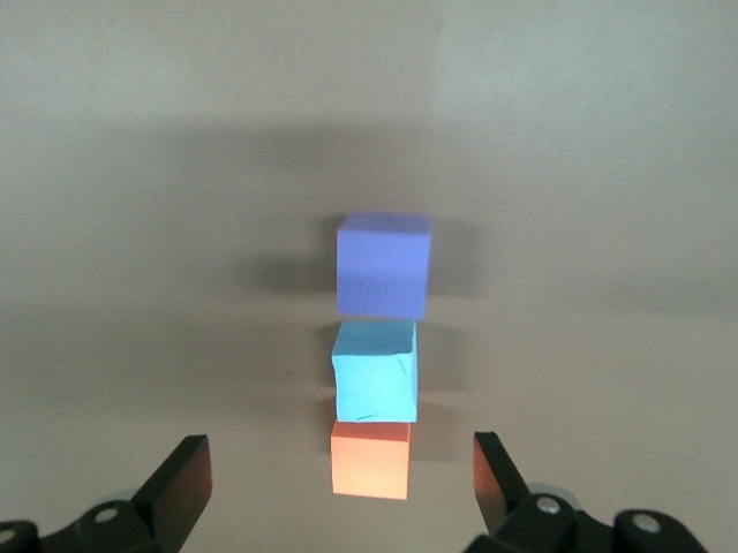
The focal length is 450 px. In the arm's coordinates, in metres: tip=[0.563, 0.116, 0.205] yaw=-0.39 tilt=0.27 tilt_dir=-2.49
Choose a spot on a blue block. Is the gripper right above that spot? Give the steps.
Blue block: at (383, 264)
Spot straight below the gripper: (384, 288)
Gap right in the image ≈ -0.001 m
Gap up in the image ≈ 0.017 m
Image right, in the arm's axes = (cos(yaw), sin(yaw)) = (cos(-0.39), sin(-0.39)) = (0.925, -0.380)
Image up, in the arm's axes = (-sin(yaw), cos(yaw)) = (0.380, 0.925)
Move = gap right × image right + gap up × image up = -0.001 × (0.925, -0.380) + 0.017 × (0.380, 0.925) = (0.006, 0.016) m
Goal = tip + move = (0.563, 0.116) + (0.006, 0.016) = (0.569, 0.132) m
Length of the move = √(0.006² + 0.016²) = 0.017 m
Lined up (within 0.02 m)? 0.017 < 0.02, so yes
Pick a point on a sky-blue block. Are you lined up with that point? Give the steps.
Sky-blue block: at (375, 351)
Spot straight below the gripper: (384, 288)
Gap right in the image ≈ -0.008 m
Gap up in the image ≈ -0.054 m
Image right, in the arm's axes = (cos(yaw), sin(yaw)) = (cos(-0.39), sin(-0.39)) = (0.925, -0.380)
Image up, in the arm's axes = (-sin(yaw), cos(yaw)) = (0.380, 0.925)
Move = gap right × image right + gap up × image up = -0.008 × (0.925, -0.380) + (-0.054) × (0.380, 0.925) = (-0.028, -0.047) m
Goal = tip + move = (0.563, 0.116) + (-0.028, -0.047) = (0.535, 0.069) m
Length of the move = √((-0.028)² + (-0.047)²) = 0.055 m
Lined up (within 0.02 m)? 0.055 ≥ 0.02, so no
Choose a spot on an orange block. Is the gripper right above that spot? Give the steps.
Orange block: at (370, 452)
Spot straight below the gripper: (384, 288)
Gap right in the image ≈ -0.012 m
Gap up in the image ≈ -0.142 m
Image right, in the arm's axes = (cos(yaw), sin(yaw)) = (cos(-0.39), sin(-0.39)) = (0.925, -0.380)
Image up, in the arm's axes = (-sin(yaw), cos(yaw)) = (0.380, 0.925)
Move = gap right × image right + gap up × image up = -0.012 × (0.925, -0.380) + (-0.142) × (0.380, 0.925) = (-0.065, -0.127) m
Goal = tip + move = (0.563, 0.116) + (-0.065, -0.127) = (0.498, -0.011) m
Length of the move = √((-0.065)² + (-0.127)²) = 0.143 m
Lined up (within 0.02 m)? 0.143 ≥ 0.02, so no
